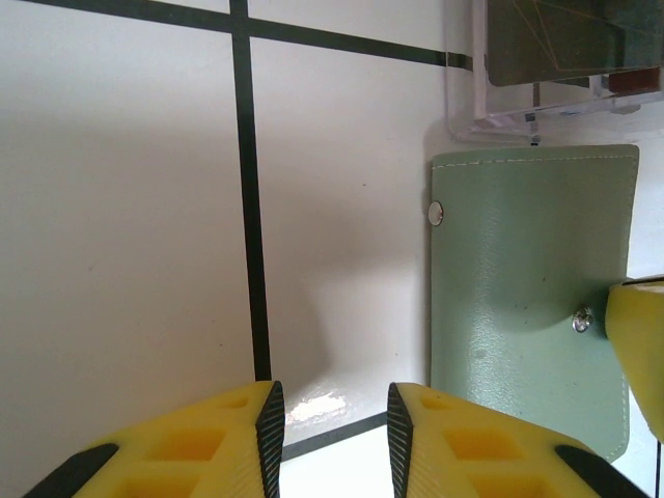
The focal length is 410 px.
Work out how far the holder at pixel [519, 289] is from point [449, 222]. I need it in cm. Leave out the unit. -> 2.7
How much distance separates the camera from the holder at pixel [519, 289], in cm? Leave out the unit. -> 10.9
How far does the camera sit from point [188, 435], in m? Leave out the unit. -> 0.070
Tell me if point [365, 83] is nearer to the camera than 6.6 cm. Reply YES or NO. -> NO
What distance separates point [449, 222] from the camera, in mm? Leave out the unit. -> 107
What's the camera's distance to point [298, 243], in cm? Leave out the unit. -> 9.8
